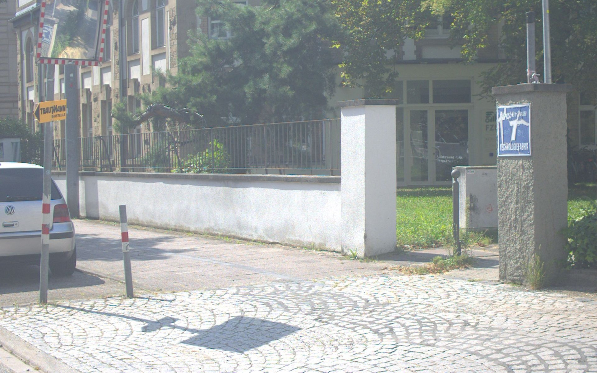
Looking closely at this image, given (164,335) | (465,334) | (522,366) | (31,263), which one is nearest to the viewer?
(522,366)

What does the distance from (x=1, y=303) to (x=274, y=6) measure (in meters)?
18.5

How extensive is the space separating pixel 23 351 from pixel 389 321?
3.00 metres

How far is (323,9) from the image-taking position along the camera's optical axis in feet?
91.0

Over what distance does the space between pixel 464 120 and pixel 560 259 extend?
29.0m

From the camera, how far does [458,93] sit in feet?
114

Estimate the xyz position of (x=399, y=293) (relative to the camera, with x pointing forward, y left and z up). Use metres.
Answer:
(10.40, -1.01, -1.07)

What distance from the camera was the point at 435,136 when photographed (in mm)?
35893

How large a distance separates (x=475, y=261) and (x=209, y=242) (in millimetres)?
5467

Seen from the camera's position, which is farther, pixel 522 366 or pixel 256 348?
pixel 256 348

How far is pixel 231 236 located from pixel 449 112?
19.4 meters

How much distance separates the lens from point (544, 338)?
8.02 m

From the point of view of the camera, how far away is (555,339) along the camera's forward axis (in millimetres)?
7997

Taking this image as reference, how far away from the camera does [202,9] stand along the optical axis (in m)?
33.8

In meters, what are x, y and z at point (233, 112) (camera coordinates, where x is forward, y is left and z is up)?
(27.54, 1.63, 1.81)

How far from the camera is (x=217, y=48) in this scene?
1095 inches

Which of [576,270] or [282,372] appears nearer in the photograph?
[282,372]

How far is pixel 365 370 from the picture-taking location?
7.50m

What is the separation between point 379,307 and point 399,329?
112 centimetres

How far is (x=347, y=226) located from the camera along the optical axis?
13.5 metres

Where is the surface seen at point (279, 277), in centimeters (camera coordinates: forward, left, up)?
(1188, 19, -105)

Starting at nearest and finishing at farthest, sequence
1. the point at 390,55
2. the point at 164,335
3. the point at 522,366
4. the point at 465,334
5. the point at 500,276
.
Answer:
1. the point at 522,366
2. the point at 465,334
3. the point at 164,335
4. the point at 500,276
5. the point at 390,55

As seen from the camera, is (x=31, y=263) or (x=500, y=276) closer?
(x=500, y=276)
